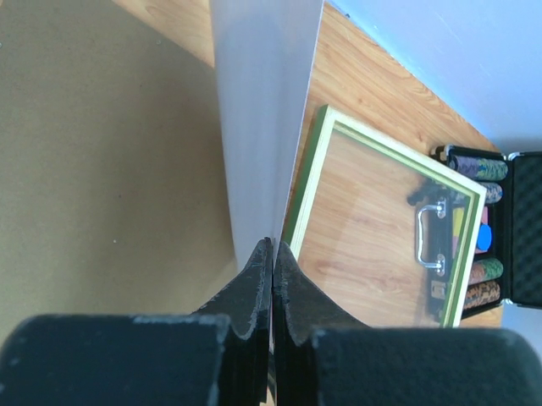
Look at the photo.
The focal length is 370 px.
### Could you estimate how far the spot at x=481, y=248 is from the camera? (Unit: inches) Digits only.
26.5

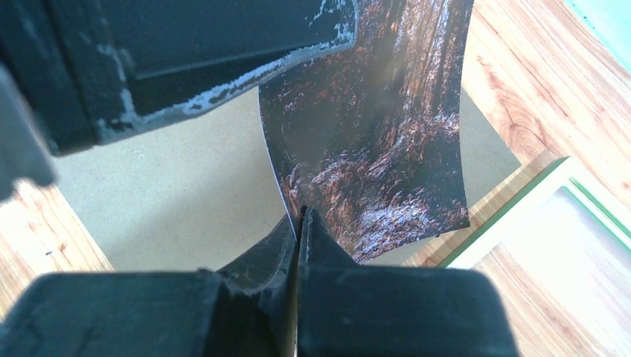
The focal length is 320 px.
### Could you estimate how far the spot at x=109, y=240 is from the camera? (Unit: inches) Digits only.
11.9

